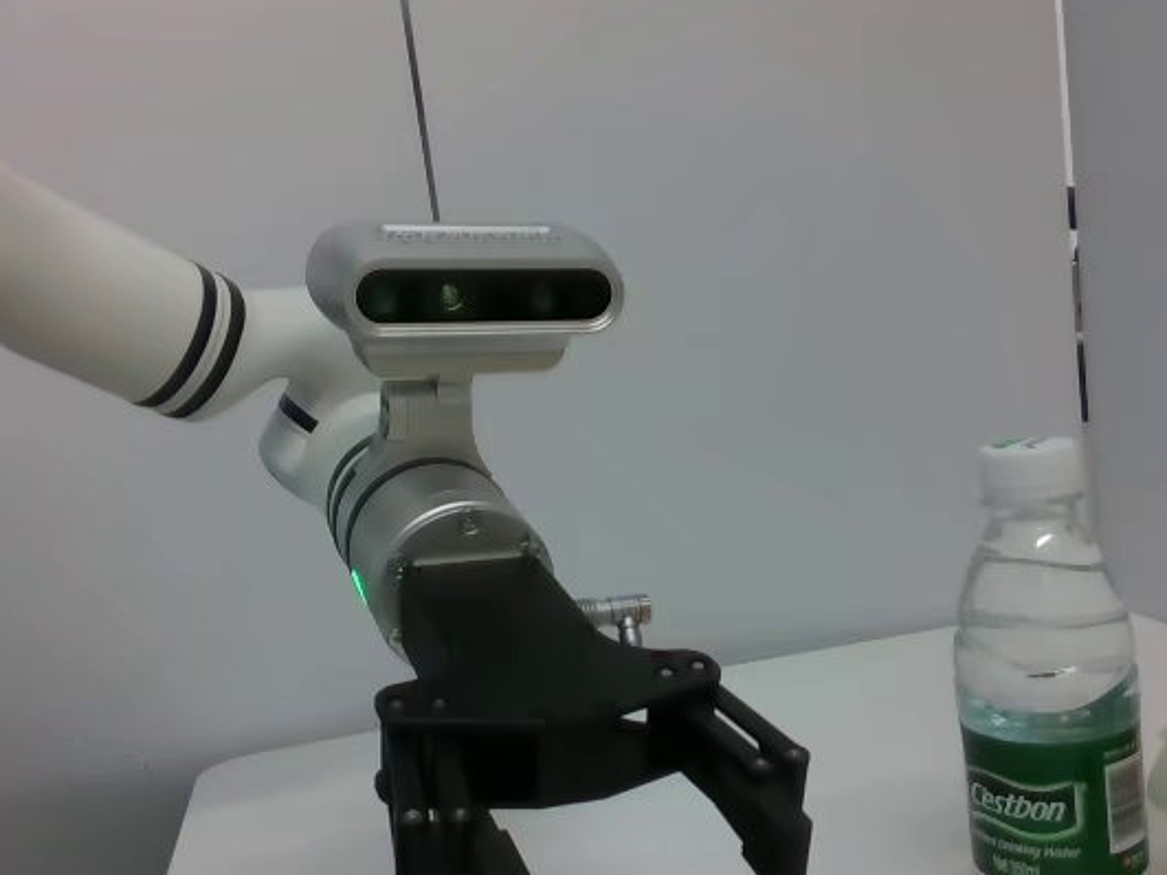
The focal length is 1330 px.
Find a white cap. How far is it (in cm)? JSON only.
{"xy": [1023, 469], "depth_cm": 44.1}
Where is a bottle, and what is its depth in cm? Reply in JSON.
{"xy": [1047, 656], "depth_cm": 44.3}
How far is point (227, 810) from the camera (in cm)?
72.0
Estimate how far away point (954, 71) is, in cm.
84.1
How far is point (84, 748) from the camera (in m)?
0.821
